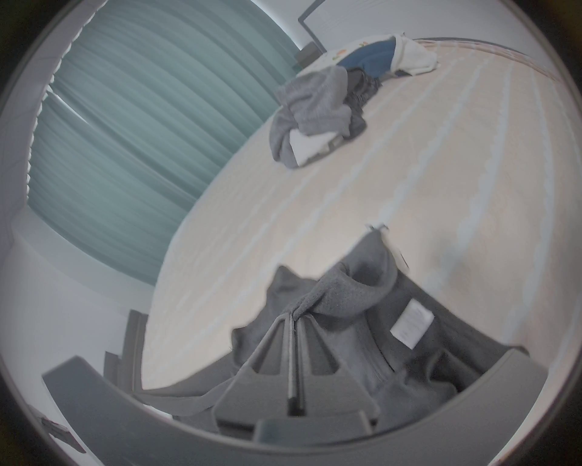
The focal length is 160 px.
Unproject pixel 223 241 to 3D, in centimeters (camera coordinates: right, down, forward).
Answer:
(-17.6, 2.2, 39.2)

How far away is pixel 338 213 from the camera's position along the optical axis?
0.625 ft

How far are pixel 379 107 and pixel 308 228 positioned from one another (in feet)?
0.956

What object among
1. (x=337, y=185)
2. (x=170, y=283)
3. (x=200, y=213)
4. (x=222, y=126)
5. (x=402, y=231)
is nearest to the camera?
(x=402, y=231)

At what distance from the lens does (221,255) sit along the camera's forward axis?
1.185ft

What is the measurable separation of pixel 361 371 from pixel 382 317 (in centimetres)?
4.6

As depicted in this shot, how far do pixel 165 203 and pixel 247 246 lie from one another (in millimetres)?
1619

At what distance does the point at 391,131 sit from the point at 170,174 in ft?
5.504

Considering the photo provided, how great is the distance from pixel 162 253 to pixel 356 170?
228.3cm

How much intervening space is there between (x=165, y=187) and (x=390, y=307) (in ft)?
5.895

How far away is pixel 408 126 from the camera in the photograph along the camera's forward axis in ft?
0.567

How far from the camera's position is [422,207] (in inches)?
4.94

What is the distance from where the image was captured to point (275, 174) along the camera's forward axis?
36.8 centimetres

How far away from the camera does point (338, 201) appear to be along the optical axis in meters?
0.199

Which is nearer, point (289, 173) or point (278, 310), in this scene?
point (278, 310)

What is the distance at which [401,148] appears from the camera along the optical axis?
0.553ft

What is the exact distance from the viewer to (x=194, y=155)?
118.9cm

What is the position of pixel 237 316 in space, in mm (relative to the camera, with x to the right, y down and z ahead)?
(-82, 127, 218)

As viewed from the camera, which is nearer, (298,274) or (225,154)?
(298,274)

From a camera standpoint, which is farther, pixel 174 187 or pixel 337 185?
pixel 174 187

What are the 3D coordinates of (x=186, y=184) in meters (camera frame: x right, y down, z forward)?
(-1.002, -0.468, 1.314)

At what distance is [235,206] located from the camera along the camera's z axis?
455mm

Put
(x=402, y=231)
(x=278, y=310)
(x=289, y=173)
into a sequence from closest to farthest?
(x=402, y=231) < (x=278, y=310) < (x=289, y=173)
